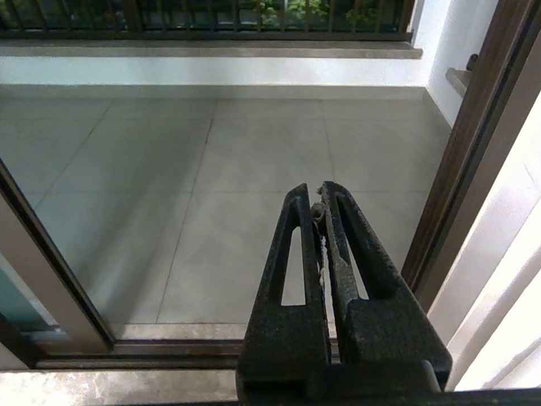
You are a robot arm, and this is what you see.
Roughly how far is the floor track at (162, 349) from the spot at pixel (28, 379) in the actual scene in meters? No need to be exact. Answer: ~0.4m
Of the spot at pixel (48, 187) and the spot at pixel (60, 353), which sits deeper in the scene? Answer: the spot at pixel (48, 187)
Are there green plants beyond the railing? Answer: Yes, there are.
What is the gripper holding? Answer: Nothing that can be seen.
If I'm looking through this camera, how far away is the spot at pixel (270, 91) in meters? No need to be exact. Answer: ~1.9m
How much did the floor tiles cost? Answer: Can't tell from the photo.
